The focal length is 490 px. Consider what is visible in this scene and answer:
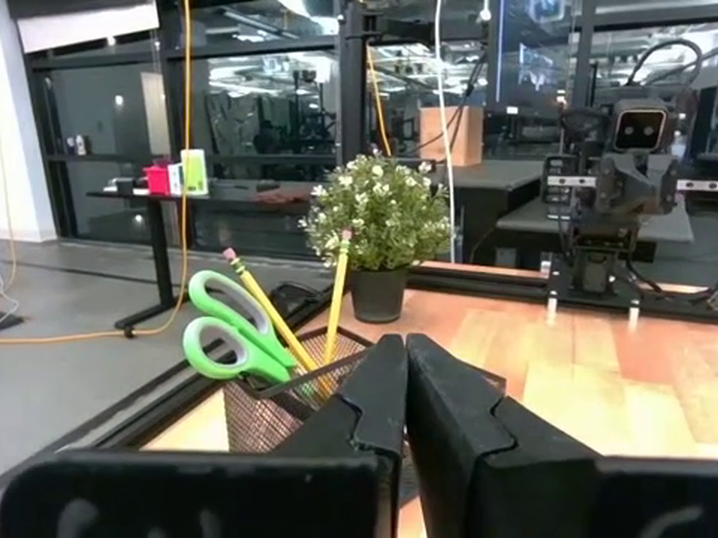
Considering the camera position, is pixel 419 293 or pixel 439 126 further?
pixel 439 126

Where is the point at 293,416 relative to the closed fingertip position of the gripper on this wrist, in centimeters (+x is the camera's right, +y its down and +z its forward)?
(-5.1, 7.2, 19.2)

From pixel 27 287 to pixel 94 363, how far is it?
1.51 metres

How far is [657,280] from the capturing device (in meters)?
0.82

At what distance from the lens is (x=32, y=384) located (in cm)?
205.5

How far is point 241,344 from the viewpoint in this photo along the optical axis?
310 mm

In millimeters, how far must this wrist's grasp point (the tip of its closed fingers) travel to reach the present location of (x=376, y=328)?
531

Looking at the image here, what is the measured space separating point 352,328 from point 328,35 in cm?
323.7

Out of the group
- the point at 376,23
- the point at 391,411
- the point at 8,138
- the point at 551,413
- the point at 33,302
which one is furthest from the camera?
the point at 8,138

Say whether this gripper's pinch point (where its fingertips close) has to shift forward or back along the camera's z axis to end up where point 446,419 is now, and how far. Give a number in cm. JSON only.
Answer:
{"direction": "back", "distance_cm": 3.9}

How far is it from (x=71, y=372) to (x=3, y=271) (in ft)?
6.63

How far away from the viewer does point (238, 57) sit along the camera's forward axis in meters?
3.54

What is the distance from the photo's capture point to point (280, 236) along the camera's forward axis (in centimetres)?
370.0

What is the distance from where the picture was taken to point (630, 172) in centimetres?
47.2

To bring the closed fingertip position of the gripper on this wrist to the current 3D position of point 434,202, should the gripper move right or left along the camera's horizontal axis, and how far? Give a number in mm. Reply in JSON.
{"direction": "right", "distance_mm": 84}

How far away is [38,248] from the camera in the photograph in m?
4.06

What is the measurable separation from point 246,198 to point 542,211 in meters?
1.44

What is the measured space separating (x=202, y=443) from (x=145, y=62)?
12.943 ft

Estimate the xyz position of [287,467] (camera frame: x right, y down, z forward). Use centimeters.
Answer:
(-0.5, 1.4, 3.4)

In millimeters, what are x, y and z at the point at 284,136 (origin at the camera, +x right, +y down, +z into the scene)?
(-552, -985, 3615)

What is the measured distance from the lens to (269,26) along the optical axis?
11.310ft

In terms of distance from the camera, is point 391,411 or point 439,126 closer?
point 391,411

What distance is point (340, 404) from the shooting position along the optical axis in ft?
0.23

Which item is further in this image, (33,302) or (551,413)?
(33,302)

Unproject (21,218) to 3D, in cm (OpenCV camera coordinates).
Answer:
(-279.2, -41.3, 396.8)

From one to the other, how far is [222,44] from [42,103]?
1.65m

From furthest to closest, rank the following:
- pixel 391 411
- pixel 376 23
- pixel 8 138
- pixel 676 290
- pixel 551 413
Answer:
pixel 8 138, pixel 376 23, pixel 676 290, pixel 551 413, pixel 391 411
